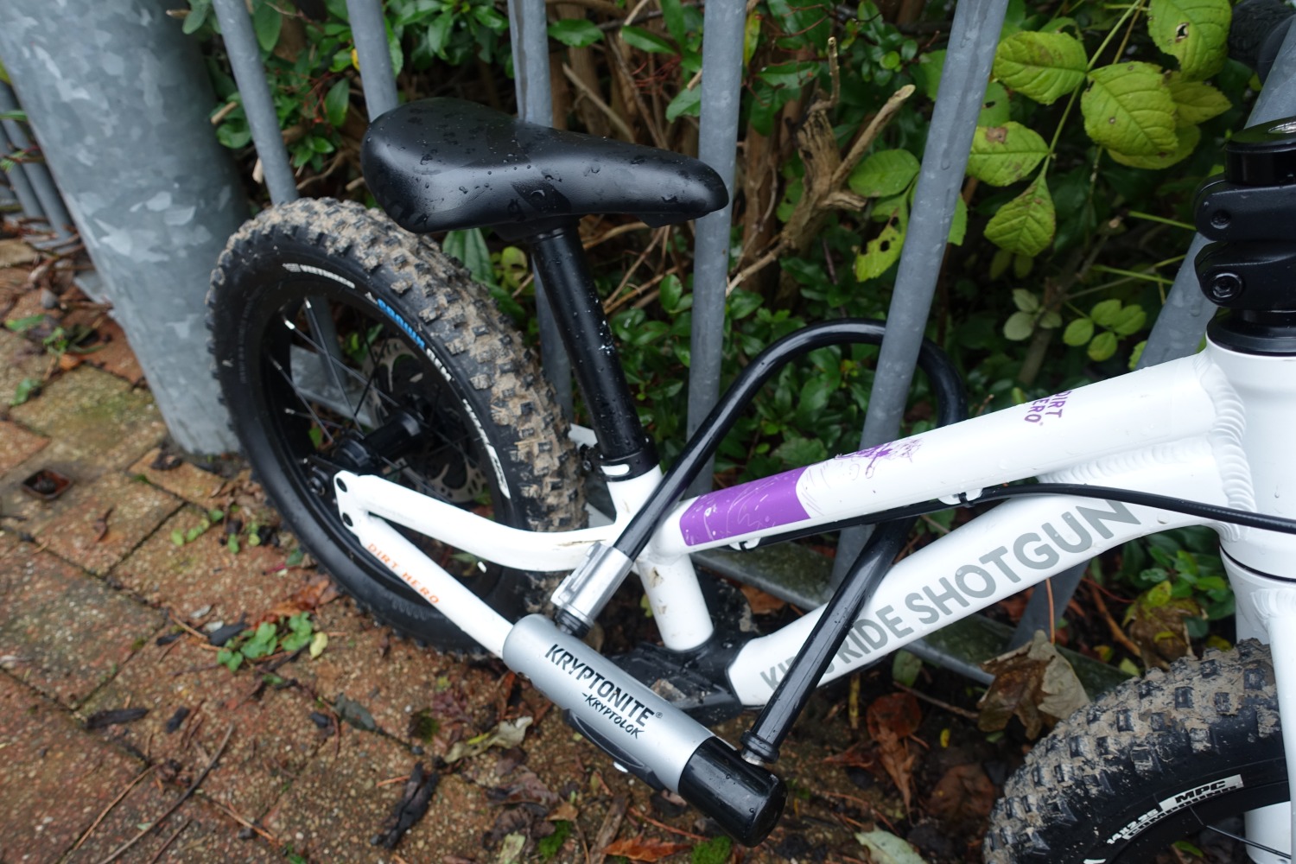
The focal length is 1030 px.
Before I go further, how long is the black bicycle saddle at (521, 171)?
19.4 cm.
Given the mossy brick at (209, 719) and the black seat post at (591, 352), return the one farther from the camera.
The mossy brick.
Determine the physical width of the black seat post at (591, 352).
2.7 cm.
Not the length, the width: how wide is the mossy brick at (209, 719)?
9.1 cm.
